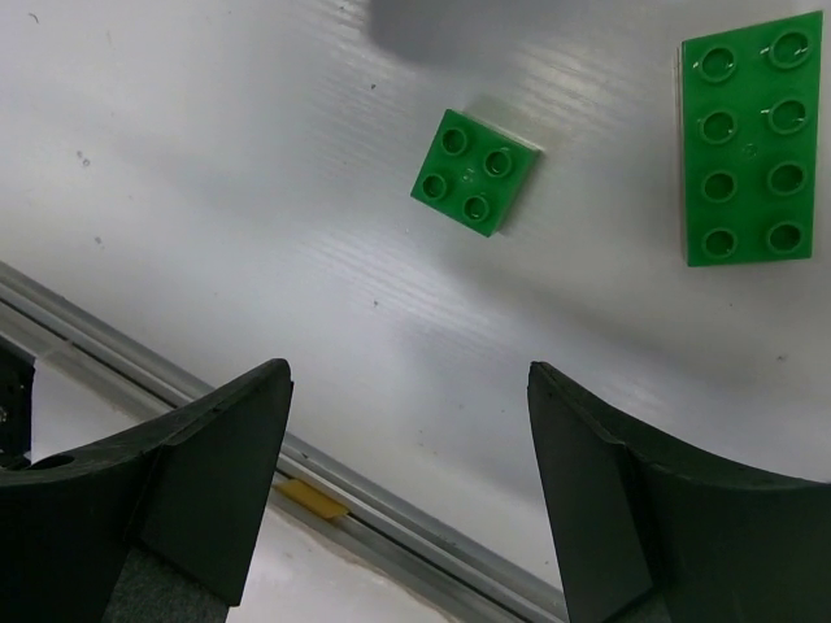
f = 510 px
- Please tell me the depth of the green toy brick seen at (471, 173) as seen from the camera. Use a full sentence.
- From the viewpoint of this photo, the green toy brick seen at (471, 173) is 167 mm away.
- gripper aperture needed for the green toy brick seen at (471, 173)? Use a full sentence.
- The green toy brick seen at (471, 173) measures 32 mm across.
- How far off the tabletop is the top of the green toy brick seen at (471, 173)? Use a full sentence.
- Measured up from the tabletop, the highest point of the green toy brick seen at (471, 173) is at 23 mm.
